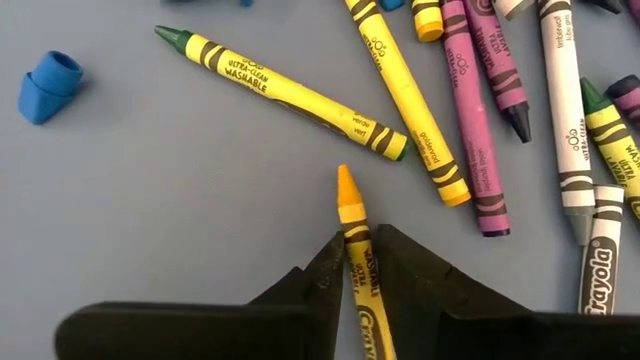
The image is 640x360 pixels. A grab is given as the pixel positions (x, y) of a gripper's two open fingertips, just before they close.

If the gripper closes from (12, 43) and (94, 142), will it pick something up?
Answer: Yes

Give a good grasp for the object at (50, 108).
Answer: [[22, 57], [90, 128]]

